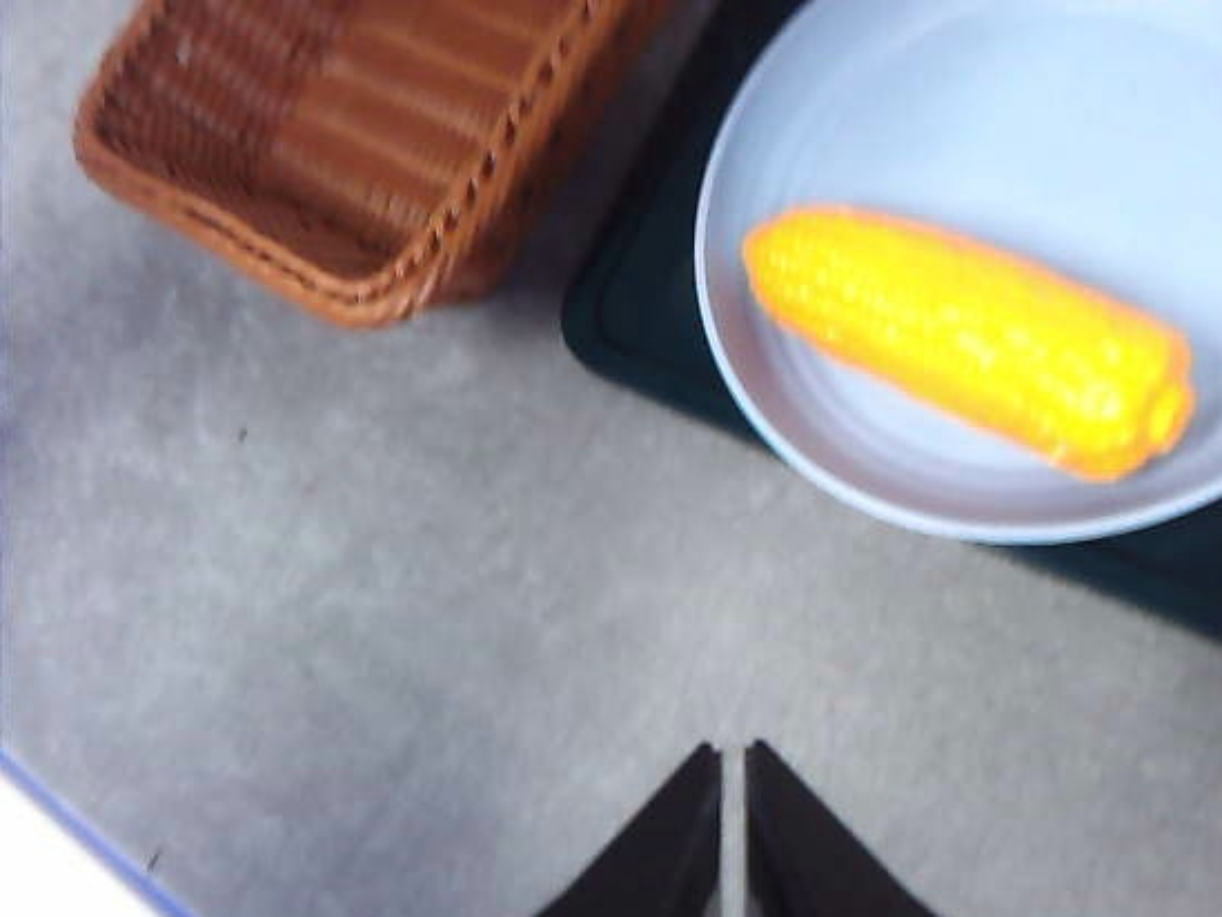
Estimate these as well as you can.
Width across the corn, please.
4.4 cm

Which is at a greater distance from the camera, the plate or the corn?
the plate

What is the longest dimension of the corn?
13.0 cm

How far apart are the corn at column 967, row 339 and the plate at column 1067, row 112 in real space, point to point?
10.2 cm

